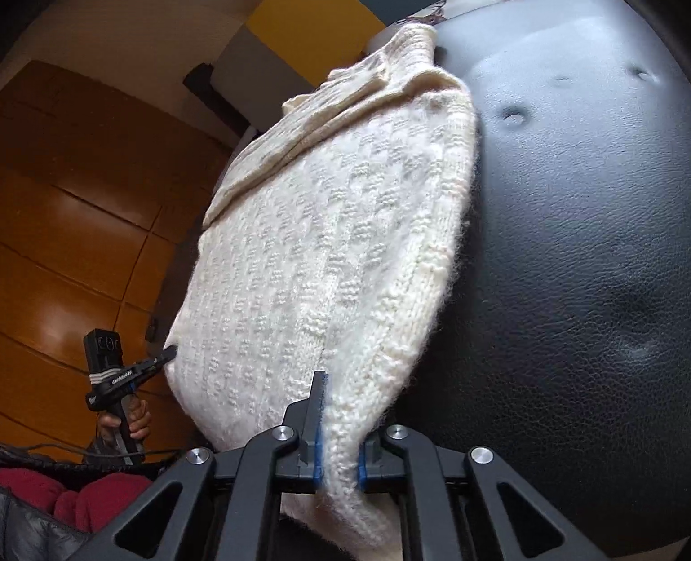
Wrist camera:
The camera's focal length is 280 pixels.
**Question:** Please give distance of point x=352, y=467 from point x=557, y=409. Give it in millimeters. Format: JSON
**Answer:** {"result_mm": 76}

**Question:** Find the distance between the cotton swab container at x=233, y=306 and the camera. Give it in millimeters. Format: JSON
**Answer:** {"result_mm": null}

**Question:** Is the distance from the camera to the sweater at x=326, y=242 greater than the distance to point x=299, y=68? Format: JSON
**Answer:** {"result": false}

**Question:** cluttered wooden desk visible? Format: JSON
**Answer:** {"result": false}

